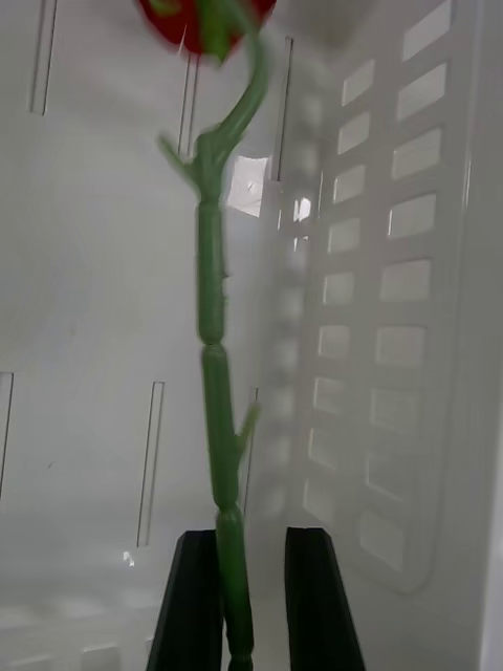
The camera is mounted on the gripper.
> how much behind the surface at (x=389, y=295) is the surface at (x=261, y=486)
By about 4.1 centimeters.
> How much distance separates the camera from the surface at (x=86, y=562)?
About 17.6 centimeters from the camera.
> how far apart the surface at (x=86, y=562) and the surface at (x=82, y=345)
roughly 9.4 centimeters
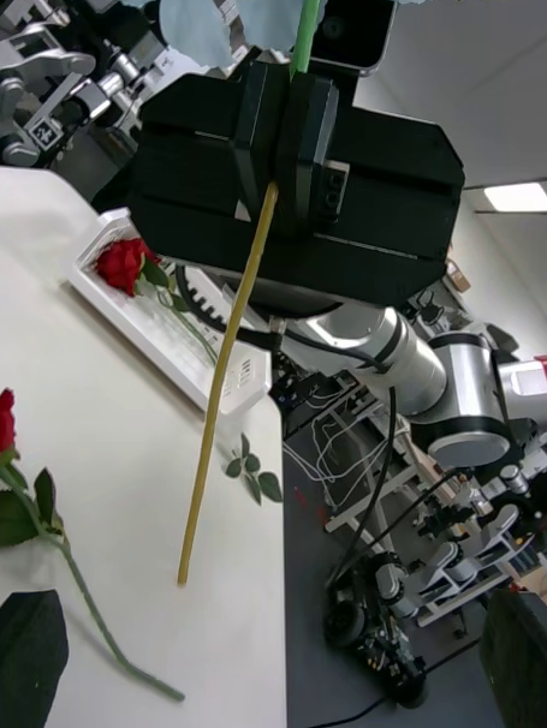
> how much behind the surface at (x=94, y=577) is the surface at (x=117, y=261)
By about 36.8 centimeters.
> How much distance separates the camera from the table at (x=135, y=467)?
About 55.1 centimeters from the camera.
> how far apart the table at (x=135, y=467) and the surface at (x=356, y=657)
roughly 214.9 centimeters
